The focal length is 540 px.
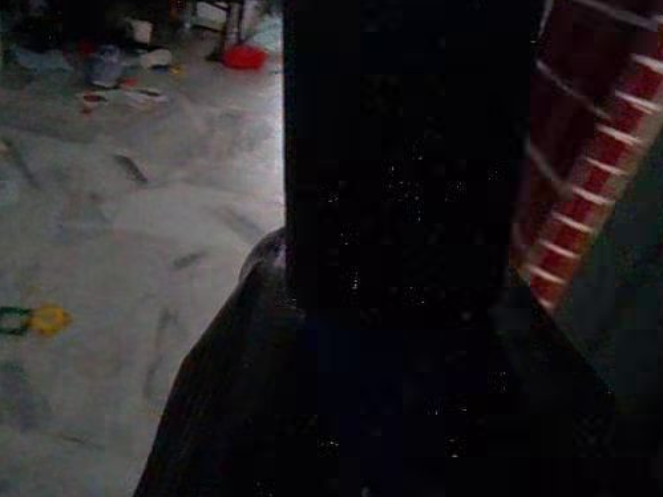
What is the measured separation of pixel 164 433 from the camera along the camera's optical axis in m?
0.063

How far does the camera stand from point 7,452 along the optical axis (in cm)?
85.9

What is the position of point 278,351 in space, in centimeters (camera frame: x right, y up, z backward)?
(-0.6, -1.1, -6.1)

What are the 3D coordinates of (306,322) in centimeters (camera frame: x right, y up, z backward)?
(-0.3, -0.8, -6.3)

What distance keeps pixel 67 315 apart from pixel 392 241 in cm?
118.2

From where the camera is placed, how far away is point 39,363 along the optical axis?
0.994 m

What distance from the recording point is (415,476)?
69 millimetres

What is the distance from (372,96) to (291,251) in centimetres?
1.9

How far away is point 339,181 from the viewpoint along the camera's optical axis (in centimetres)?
5.7

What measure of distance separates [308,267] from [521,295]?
0.030 meters

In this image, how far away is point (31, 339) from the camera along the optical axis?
102.9 cm

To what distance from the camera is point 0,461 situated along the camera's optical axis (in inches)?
33.37

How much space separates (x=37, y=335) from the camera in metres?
1.042

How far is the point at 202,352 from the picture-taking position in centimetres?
6.9

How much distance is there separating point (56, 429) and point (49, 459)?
5.1 centimetres

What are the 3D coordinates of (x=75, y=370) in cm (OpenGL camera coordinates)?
(-47.4, -22.4, -99.7)

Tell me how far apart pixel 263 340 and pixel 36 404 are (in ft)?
3.381

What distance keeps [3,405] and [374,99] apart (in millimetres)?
1064
